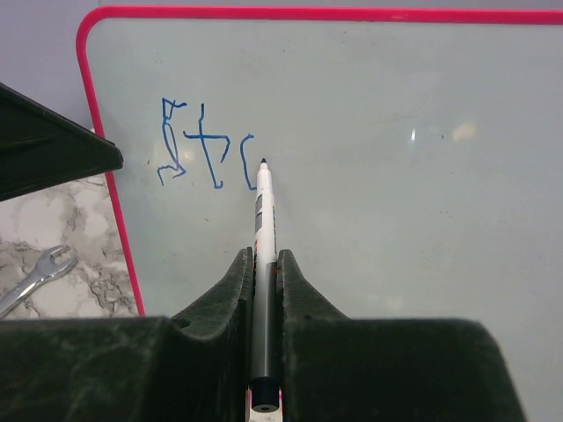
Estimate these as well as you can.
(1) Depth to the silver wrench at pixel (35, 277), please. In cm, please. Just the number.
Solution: 39.9
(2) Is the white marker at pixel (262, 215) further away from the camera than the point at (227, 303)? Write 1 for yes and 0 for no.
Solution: 1
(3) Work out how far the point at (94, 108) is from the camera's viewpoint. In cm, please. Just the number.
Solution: 19.8
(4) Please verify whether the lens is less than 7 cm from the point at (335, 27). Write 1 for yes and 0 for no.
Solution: 0
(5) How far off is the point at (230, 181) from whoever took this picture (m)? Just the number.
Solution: 0.211
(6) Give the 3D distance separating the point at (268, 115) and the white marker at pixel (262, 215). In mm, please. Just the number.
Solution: 63
